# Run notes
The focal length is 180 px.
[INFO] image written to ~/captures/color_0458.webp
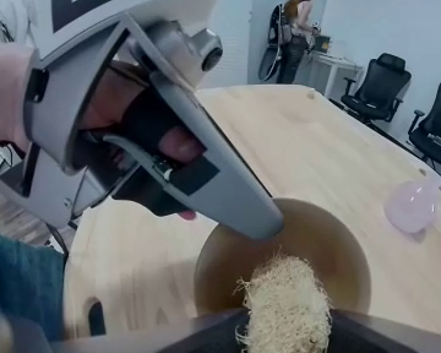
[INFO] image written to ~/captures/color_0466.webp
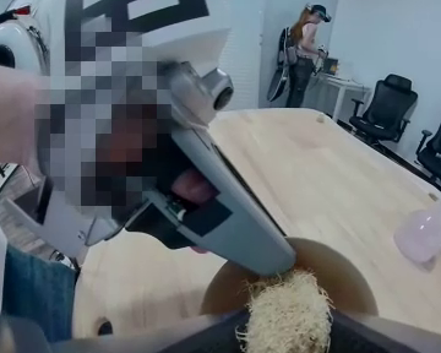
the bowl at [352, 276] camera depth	83 millimetres
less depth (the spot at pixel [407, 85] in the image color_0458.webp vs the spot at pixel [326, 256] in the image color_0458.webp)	the spot at pixel [326, 256] in the image color_0458.webp
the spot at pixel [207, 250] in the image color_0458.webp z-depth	127 millimetres
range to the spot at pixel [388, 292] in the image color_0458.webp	120 millimetres
